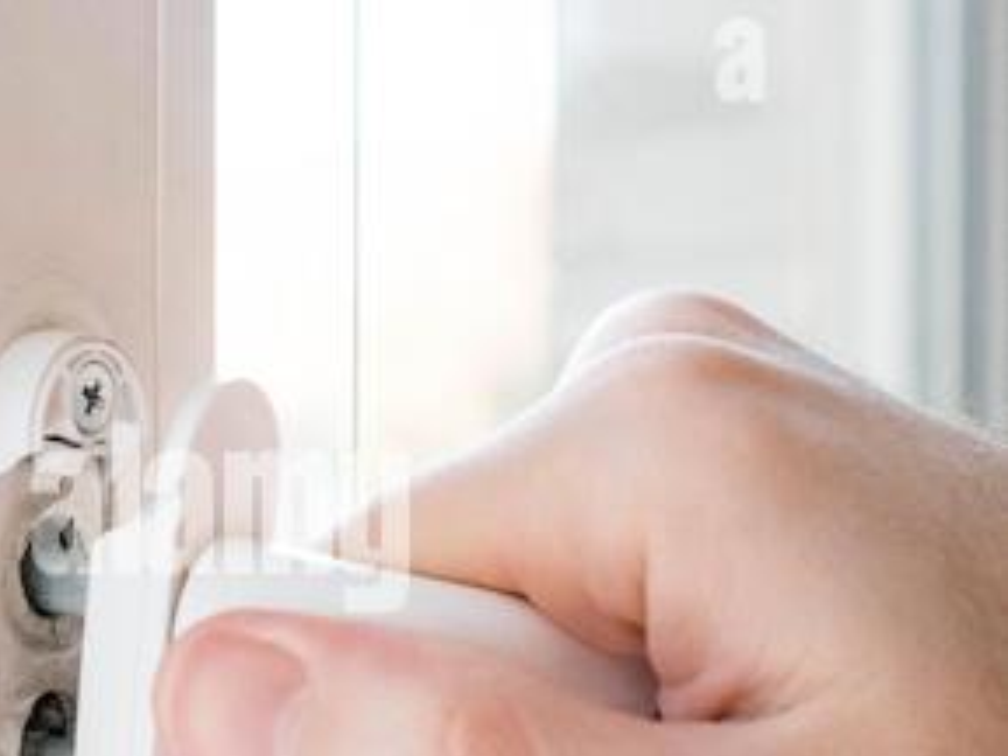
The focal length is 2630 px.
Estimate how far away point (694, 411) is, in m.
0.331
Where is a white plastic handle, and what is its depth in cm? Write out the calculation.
Location: (407, 614)
Opposite edges: (197, 565), (649, 673)
Apparent size = √((649 − 197)² + (673 − 565)²) = 465 px
True size ≈ 5.6 cm
Distance from the camera = focal length × true size ÷ apparent size = 2630 × 5.6 ÷ 465 = 31.7 cm
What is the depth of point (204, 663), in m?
0.299
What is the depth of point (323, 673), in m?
0.305
